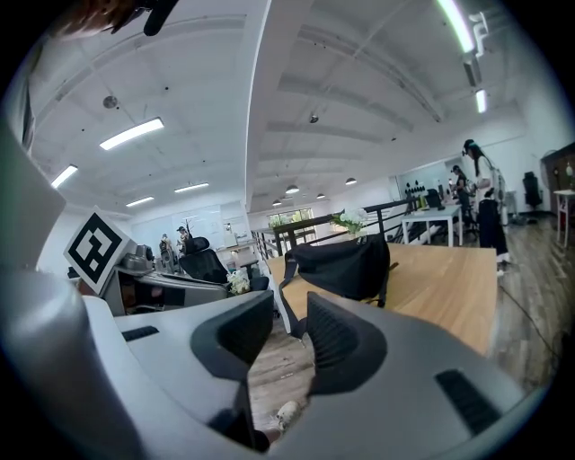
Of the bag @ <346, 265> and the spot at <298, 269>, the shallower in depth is the bag @ <346, 265>.
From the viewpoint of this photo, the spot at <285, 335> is one hundred six centimetres away.
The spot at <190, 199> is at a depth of four hundred fifty-seven centimetres.
